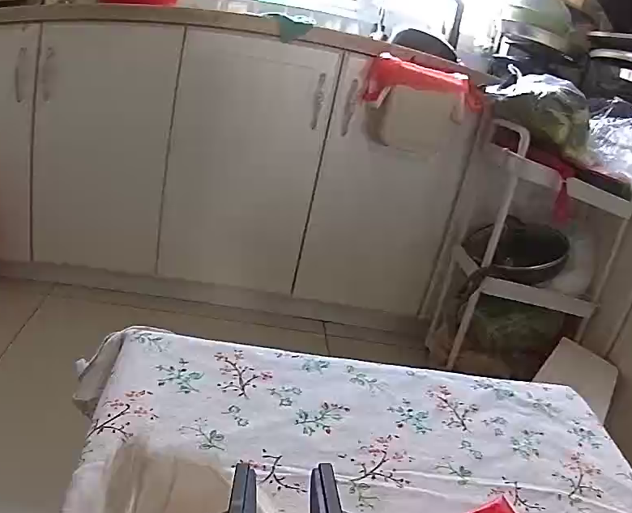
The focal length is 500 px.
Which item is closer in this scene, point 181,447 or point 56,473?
point 181,447

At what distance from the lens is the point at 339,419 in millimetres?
390

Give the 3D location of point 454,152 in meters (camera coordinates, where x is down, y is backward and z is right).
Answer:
(-0.275, -1.230, 0.351)

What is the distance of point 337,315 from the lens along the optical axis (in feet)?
4.610

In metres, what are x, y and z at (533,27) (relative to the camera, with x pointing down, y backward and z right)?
(-0.732, -1.324, 0.667)

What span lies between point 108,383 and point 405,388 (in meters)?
0.267

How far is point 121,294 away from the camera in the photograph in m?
1.325

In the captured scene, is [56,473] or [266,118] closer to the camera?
[56,473]

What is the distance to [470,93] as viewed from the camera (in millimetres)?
1088

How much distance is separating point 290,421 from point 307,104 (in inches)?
36.86

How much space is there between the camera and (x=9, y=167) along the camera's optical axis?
3.718 ft

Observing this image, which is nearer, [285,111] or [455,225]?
[285,111]

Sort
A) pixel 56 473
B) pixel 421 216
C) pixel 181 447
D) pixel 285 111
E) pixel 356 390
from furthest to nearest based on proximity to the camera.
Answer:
pixel 421 216 > pixel 285 111 > pixel 56 473 > pixel 356 390 > pixel 181 447

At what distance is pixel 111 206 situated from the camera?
122.0cm

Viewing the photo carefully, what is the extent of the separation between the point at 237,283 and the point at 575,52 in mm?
1310

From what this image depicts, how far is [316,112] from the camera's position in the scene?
117.5 centimetres

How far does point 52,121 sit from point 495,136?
107.9 cm

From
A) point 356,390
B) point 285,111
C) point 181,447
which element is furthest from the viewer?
point 285,111

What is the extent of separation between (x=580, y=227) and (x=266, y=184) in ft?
2.723

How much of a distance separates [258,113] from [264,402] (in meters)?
0.912

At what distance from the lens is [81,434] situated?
0.824 metres

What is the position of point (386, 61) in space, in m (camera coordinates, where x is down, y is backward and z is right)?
(-0.440, -1.053, 0.161)

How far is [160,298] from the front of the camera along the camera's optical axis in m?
1.347
